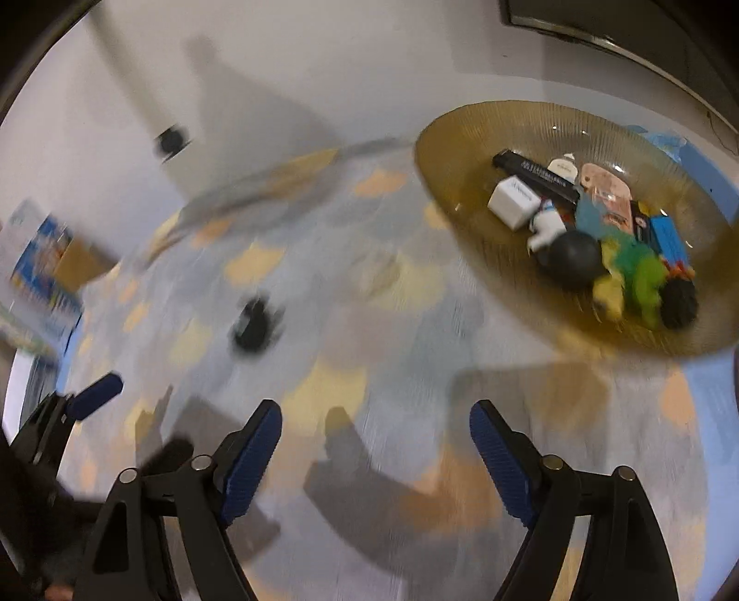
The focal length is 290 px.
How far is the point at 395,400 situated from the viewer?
151mm

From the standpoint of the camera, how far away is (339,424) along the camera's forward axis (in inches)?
5.95

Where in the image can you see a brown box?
[85,260]

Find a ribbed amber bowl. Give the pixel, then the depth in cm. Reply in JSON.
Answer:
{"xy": [443, 153], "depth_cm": 17.8}

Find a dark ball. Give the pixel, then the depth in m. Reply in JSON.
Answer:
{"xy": [575, 258], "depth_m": 0.139}

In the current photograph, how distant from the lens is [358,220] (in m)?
0.24

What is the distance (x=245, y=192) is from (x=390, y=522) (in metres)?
0.32

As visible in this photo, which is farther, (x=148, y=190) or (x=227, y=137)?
(x=148, y=190)

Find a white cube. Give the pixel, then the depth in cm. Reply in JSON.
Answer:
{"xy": [513, 200], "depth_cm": 17.3}

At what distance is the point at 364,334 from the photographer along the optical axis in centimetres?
17.7

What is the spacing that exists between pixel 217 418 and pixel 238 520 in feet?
0.24

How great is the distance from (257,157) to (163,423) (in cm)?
32.5

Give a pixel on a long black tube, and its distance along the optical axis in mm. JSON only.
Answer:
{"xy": [536, 173], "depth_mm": 183}

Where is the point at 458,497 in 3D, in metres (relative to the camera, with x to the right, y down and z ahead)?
(0.042, 0.084, 0.117)

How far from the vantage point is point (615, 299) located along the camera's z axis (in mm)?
127

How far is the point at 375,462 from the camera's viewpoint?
5.35 inches

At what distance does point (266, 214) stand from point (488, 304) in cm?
22.9

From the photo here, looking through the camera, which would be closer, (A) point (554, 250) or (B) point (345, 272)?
(A) point (554, 250)

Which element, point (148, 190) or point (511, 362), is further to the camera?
point (148, 190)

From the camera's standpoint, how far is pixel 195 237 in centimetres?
27.0

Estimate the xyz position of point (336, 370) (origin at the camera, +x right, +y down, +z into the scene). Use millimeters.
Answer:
(-22, 27, 169)

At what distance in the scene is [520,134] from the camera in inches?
7.74
